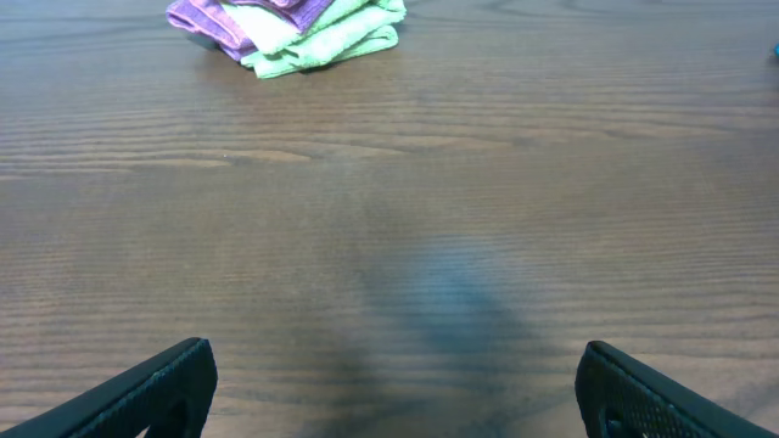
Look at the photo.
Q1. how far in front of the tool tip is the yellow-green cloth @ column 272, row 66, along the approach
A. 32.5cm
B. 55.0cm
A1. A. 32.5cm

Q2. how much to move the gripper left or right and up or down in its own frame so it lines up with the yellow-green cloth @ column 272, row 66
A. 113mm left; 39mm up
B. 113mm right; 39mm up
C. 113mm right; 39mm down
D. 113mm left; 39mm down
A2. A. 113mm left; 39mm up

